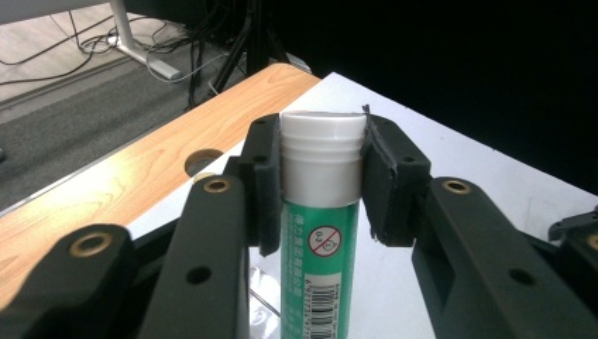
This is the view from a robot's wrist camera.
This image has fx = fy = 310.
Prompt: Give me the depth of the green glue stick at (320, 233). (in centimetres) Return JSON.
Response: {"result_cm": 10.1}

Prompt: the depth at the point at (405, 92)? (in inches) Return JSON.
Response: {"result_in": 42.9}

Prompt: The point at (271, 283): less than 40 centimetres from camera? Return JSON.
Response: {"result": true}

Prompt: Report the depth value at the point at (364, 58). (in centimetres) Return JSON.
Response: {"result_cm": 112.9}

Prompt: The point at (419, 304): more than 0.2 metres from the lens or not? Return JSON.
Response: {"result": true}

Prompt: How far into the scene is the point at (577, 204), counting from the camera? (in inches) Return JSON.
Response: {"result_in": 14.0}

